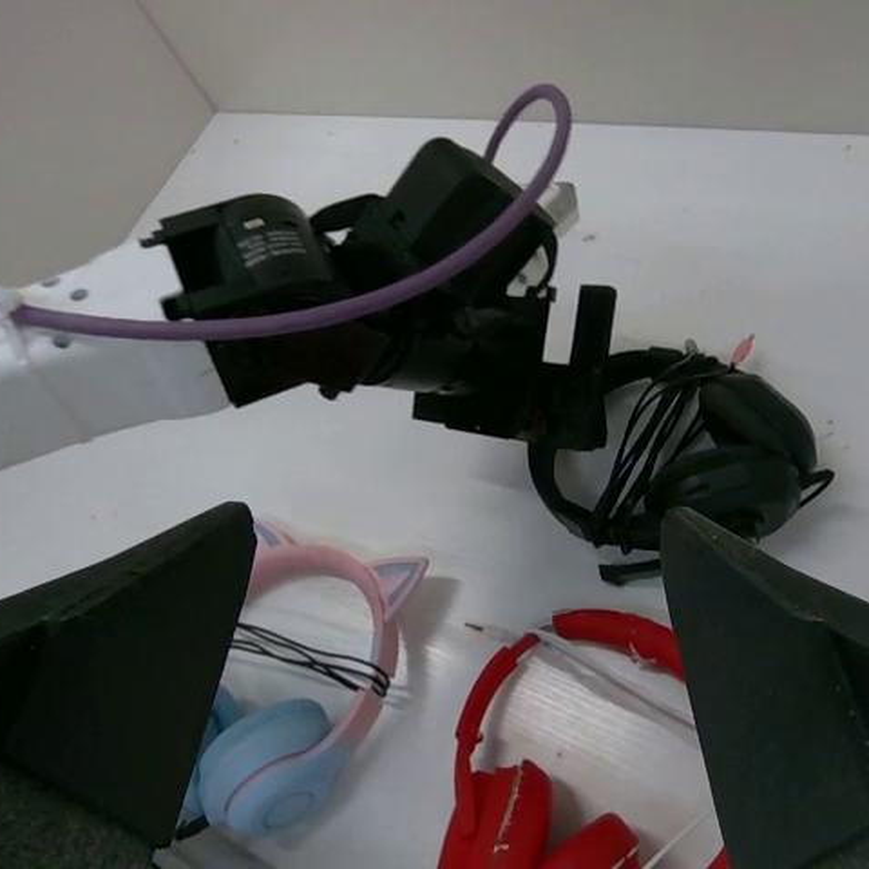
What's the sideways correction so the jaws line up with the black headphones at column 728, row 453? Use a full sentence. Measured sideways from the fingers, the position of the black headphones at column 728, row 453 is 6.0in to the right.
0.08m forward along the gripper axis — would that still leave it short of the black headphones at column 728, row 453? Yes.
